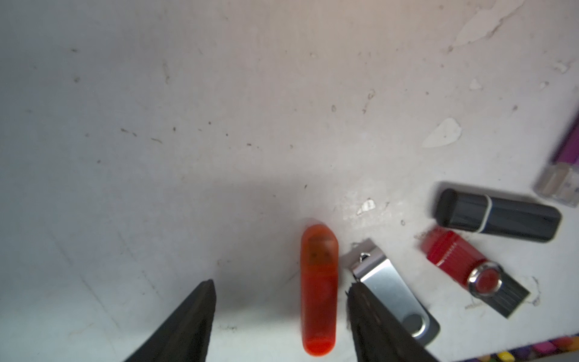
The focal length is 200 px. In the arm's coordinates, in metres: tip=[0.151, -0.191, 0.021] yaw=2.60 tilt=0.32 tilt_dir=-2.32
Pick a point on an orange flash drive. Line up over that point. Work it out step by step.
Orange flash drive: pixel (320, 288)
Going straight down, the gripper lands at: (285, 281)
Gap right in the picture ≈ 0.015 m
Gap up in the picture ≈ 0.004 m
Picture right, in the arm's axes = (cos(yaw), sin(yaw)) = (cos(2.60), sin(2.60)) = (-0.857, 0.516)
Picture up, in the arm's axes = (-sin(yaw), cos(yaw)) = (-0.516, -0.857)
Move = gap right × picture right + gap up × picture up = 0.015 × (-0.857, 0.516) + 0.004 × (-0.516, -0.857) = (-0.015, 0.004) m
Goal = tip + move = (0.151, -0.191) + (-0.015, 0.004) = (0.136, -0.187) m
Distance to move = √((-0.015)² + 0.004²) = 0.016 m
Lined up before the move (within 0.02 m)? 0.016 < 0.02, so yes
